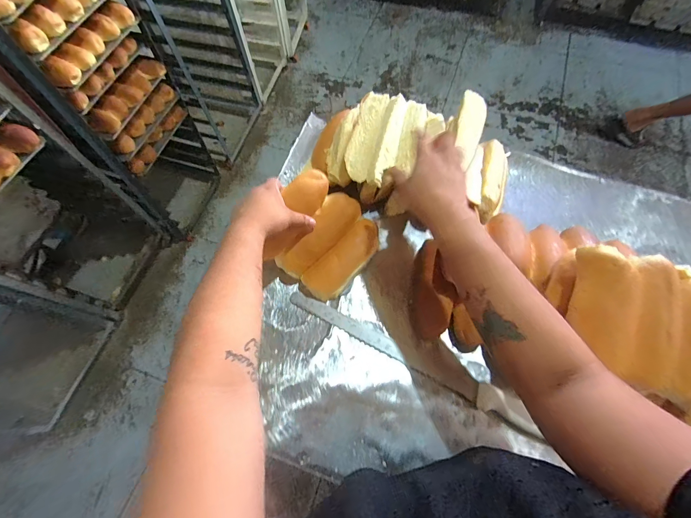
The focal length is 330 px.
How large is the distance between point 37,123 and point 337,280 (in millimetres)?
903

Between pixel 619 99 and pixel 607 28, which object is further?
pixel 607 28

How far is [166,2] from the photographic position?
4.246 ft

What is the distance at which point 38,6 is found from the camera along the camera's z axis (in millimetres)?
768

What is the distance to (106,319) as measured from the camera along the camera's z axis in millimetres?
1287

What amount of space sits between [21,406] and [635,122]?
2.96m

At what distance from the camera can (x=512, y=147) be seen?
1.73 meters

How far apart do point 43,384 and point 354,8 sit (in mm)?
2611

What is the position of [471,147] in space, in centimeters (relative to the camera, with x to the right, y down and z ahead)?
(19.1, -16.8, 50.4)

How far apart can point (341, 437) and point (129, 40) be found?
123.2 centimetres

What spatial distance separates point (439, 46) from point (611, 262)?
2.09 meters

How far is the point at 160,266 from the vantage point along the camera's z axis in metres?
1.46

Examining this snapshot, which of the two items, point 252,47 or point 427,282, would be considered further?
point 252,47

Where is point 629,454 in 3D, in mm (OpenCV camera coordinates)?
(202, 138, 236)

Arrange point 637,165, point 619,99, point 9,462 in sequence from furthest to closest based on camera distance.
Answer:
point 619,99
point 637,165
point 9,462

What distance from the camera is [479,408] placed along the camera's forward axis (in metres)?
0.45

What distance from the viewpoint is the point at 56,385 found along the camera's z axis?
4.345ft

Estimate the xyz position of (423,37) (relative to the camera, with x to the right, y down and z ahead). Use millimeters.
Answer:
(474, -1352, 2026)

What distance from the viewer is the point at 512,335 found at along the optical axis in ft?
1.03

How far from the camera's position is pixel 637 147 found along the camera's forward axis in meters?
1.62

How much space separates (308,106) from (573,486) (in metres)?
1.93

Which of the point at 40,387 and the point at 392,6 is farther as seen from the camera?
the point at 392,6

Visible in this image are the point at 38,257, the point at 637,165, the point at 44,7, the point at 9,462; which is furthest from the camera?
the point at 637,165
